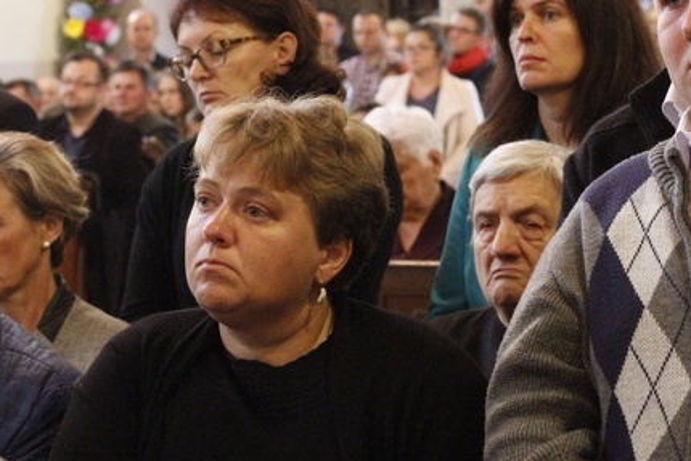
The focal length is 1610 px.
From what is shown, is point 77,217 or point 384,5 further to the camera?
point 384,5

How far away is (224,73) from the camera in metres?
3.23

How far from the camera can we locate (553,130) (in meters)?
3.40

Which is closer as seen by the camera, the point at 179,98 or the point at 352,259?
the point at 352,259

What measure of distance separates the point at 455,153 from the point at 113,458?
5065 millimetres

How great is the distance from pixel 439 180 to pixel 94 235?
5.20 feet

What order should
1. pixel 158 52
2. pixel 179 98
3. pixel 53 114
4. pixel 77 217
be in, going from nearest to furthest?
1. pixel 77 217
2. pixel 53 114
3. pixel 179 98
4. pixel 158 52

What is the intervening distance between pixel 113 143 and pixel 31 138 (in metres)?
3.59

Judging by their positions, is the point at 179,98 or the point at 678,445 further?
the point at 179,98

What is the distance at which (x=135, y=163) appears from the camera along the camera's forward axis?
6.61m

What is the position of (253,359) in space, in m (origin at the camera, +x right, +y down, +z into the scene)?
(-0.13, 0.18, 2.26)

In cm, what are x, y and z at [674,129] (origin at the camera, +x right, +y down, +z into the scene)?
(48, -15, 239)

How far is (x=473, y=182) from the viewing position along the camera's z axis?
3.04 m

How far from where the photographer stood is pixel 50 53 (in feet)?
40.4

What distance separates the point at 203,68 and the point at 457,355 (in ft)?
3.84

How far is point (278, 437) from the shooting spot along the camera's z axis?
219 centimetres

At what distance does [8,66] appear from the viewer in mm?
12017

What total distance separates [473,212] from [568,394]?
3.43 ft

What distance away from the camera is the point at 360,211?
233cm

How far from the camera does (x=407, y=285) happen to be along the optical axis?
4046 millimetres

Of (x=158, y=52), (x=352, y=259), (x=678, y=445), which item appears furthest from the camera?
(x=158, y=52)

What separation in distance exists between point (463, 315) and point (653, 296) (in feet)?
3.40

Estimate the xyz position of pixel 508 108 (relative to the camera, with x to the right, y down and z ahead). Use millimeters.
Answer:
(352, -264, 3491)
